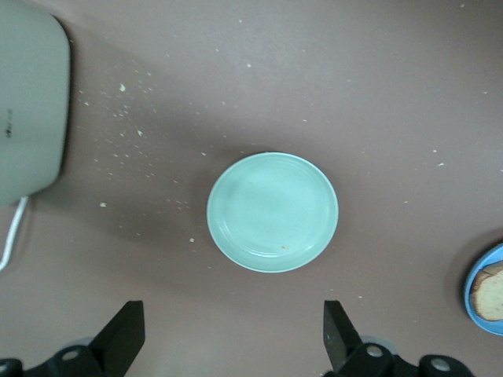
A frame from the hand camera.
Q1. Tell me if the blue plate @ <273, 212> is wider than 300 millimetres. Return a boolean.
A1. False

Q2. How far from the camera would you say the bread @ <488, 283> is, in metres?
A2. 0.505

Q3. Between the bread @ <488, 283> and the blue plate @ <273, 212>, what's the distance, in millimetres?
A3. 381

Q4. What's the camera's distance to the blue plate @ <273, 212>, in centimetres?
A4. 48.7

